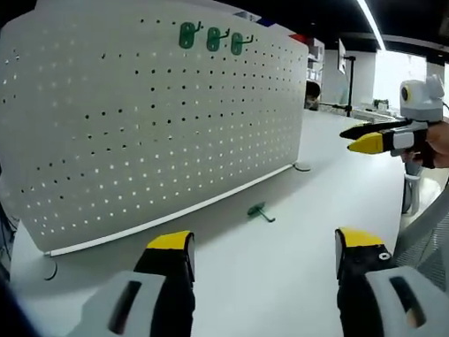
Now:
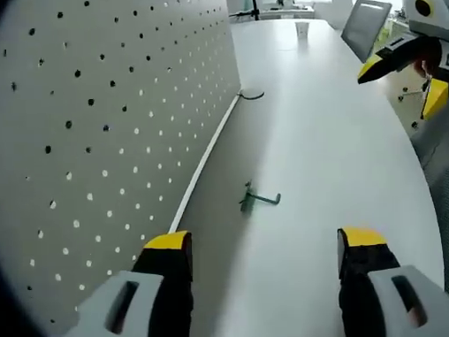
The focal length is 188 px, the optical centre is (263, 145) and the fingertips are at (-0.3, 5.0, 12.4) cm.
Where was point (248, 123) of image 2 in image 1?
[285, 182]
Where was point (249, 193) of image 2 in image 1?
[259, 209]
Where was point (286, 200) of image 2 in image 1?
[280, 223]
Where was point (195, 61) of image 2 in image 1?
[260, 128]
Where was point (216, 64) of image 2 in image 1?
[276, 136]
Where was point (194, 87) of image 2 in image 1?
[256, 142]
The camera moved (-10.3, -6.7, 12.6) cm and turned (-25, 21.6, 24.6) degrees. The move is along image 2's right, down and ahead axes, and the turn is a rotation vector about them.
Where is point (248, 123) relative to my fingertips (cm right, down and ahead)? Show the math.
Match in image 1: (285, 182)
Lens distortion: small
Corrected for the turn = (285, 182) rotated by (25, -21.6, -24.6) degrees = (210, 103)
Parallax in x = 210 - 248 = -38 px
Pixels from centre = 210 - 263 = -53 px
Depth = (focal length × move right - pixels from centre × move ahead) / parallax = (188 × (-10.3) - (-53) × 12.6) / (-38) = (-1936.4 - (-667.8)) / (-38) = -1268.6 / (-38) = 33.4 cm
Right of the camera = (x - centre x) × depth / focal length = (248 - 263) × 33.4 / 188 = -2.7 cm
Down from the camera = (y - centre y) × depth / focal length = (123 - 145) × 33.4 / 188 = -3.9 cm
Offset = (right, down, depth) - fingertips = (-2.7, -3.9, 33.4) - (-0.3, 5.0, 12.4) = (-2.4, -8.9, 21.0) cm
If I closed now, would that point be between the fingertips? no
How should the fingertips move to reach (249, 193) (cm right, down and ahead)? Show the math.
Match in image 1: (259, 209)
Lens distortion: small
Corrected for the turn = (259, 209) rotated by (25, -21.6, -24.6) degrees = (198, 139)
Parallax in y = 139 - 193 = -54 px
Pixels from centre = 139 - 145 = -6 px
Depth = (focal length × move down - pixels from centre × move ahead) / parallax = (188 × (-6.7) - (-6) × 12.6) / (-54) = (-1259.6 - (-75.6)) / (-54) = -1184 / (-54) = 21.9 cm
Right of the camera = (x - centre x) × depth / focal length = (249 - 263) × 21.9 / 188 = -1.6 cm
Down from the camera = (y - centre y) × depth / focal length = (193 - 145) × 21.9 / 188 = 5.6 cm
Offset = (right, down, depth) - fingertips = (-1.6, 5.6, 21.9) - (-0.3, 5.0, 12.4) = (-1.3, 0.6, 9.5) cm
If I closed now, would that point be between the fingertips? no
